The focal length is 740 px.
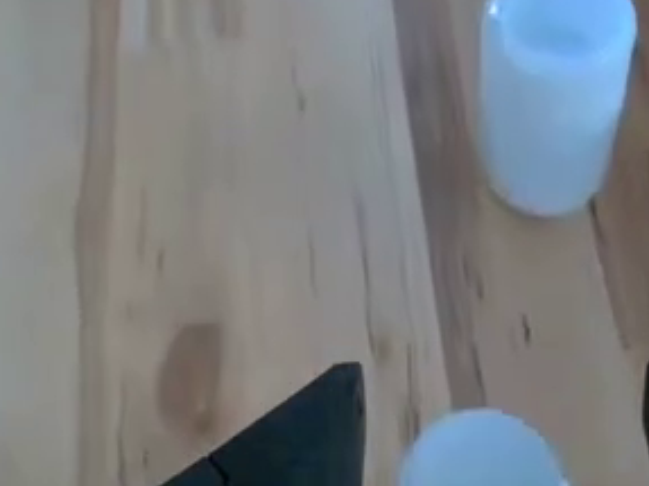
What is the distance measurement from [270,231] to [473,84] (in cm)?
7.3

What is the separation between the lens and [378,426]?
0.180 meters

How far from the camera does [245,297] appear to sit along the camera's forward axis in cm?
20.2

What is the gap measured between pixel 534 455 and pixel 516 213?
0.096 metres

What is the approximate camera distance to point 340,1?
0.237 meters

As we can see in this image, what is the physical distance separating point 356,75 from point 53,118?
0.094 m

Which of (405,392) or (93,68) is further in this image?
(93,68)

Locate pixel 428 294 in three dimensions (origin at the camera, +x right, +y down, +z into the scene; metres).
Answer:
(0.028, 0.014, 0.191)

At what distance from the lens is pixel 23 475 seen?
0.196 meters

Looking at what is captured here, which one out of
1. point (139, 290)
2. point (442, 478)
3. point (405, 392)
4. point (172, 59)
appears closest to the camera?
point (442, 478)

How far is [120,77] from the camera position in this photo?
24.2cm

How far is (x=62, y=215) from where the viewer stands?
0.739 ft

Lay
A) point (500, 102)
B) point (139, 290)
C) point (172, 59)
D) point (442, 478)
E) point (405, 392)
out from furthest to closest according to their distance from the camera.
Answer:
1. point (172, 59)
2. point (139, 290)
3. point (405, 392)
4. point (500, 102)
5. point (442, 478)

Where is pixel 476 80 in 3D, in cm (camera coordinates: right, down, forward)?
(4.5, -4.8, 21.4)

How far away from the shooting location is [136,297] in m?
0.209

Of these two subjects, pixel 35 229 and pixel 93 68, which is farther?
pixel 93 68

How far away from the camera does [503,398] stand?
0.176 m

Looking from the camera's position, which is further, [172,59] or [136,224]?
[172,59]

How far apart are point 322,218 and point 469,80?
0.060 metres

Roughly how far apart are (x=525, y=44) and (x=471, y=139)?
0.207 ft

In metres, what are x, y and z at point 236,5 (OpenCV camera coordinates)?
(-0.027, -0.076, 0.245)

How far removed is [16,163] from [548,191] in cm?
15.7

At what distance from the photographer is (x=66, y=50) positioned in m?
0.251
